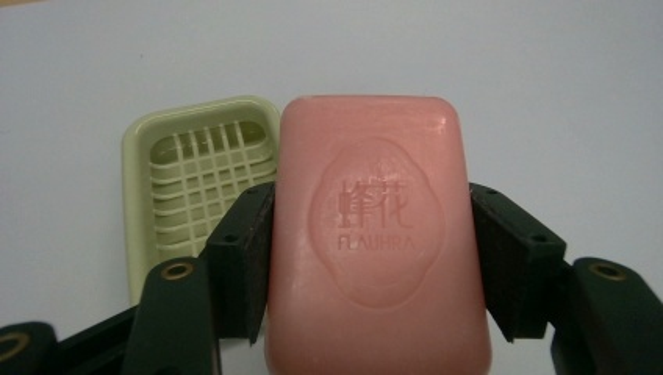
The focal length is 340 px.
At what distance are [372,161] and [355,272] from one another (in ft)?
0.089

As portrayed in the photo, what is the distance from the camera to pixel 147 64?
24.8cm

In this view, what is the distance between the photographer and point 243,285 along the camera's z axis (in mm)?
69

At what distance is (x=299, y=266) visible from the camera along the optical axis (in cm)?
7.7

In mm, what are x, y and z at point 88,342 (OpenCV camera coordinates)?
(-44, 28, 60)

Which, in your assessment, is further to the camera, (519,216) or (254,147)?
(254,147)

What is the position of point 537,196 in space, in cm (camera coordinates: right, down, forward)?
(13.2, 0.5, 21.7)

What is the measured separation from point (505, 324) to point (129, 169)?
17.4 cm

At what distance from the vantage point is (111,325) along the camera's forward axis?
0.205ft

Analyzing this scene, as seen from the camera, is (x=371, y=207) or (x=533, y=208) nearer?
(x=371, y=207)

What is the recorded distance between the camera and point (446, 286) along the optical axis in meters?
0.076

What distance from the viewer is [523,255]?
0.224 ft

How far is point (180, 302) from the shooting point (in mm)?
58

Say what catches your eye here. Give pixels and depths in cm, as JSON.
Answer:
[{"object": "pink soap", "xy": [379, 235], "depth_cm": 7.9}]

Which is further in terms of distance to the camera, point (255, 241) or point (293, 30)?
point (293, 30)

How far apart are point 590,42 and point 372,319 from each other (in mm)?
357

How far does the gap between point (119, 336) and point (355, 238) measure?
0.051m

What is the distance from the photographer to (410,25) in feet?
0.964
